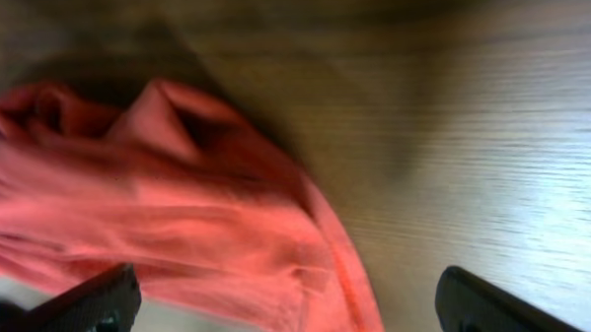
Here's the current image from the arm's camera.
Prompt: Along the viewing direction, how far away is the spot at pixel [187, 77]?
Response: 0.126 metres

Prompt: Distance of the spot at pixel [331, 305] relative to the spot at pixel [439, 308]?
Response: 0.083 metres

Prompt: Which is closer to where the photo was taken from, the spot at pixel [277, 169] or the spot at pixel [331, 305]?
Response: the spot at pixel [277, 169]

Prompt: In three-dimensional space, how far apart are the spot at pixel [419, 317] and the spot at pixel [187, 77]?
Response: 0.153 metres

Prompt: distance camera the spot at pixel [439, 308]
Response: 0.096 metres

Prompt: Please give distance of the spot at pixel [286, 109] from the spot at pixel [184, 173].
Response: 0.049 metres

